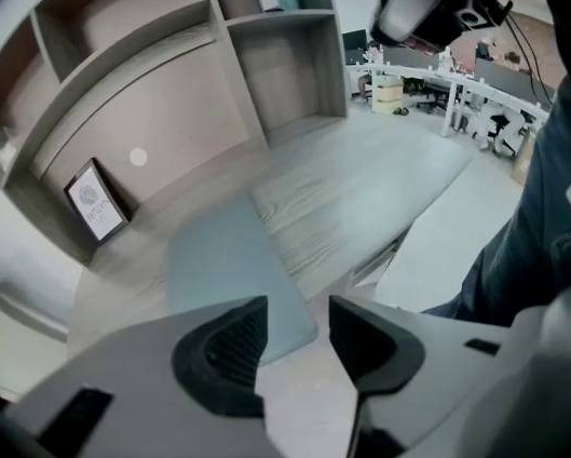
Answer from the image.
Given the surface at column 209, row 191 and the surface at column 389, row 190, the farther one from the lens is the surface at column 209, row 191.
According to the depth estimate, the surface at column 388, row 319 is 6.9 cm from the camera.
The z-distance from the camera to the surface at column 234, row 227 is 22.2 cm.
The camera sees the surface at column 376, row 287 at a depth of 77.6 cm.
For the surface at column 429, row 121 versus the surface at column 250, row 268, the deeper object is the surface at column 429, row 121.
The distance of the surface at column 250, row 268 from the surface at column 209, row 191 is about 21.5 cm.
